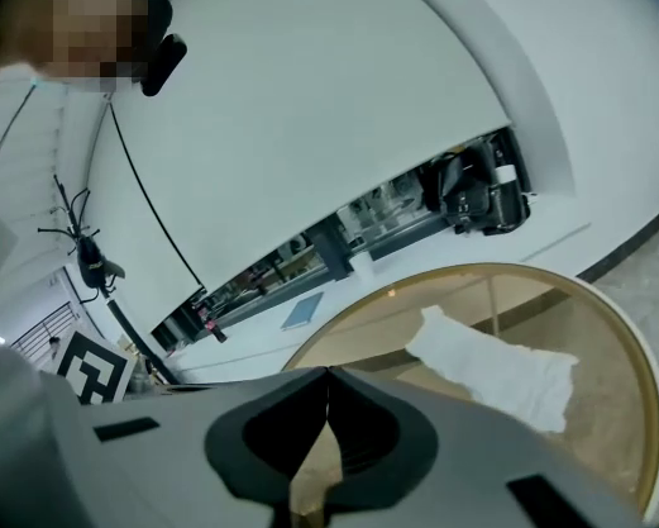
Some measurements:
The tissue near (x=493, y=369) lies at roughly 156mm from the camera.
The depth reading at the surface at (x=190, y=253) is 1011mm.
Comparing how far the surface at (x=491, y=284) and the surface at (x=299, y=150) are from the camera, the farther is the surface at (x=299, y=150).
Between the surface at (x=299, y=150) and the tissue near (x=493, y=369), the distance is 807mm.
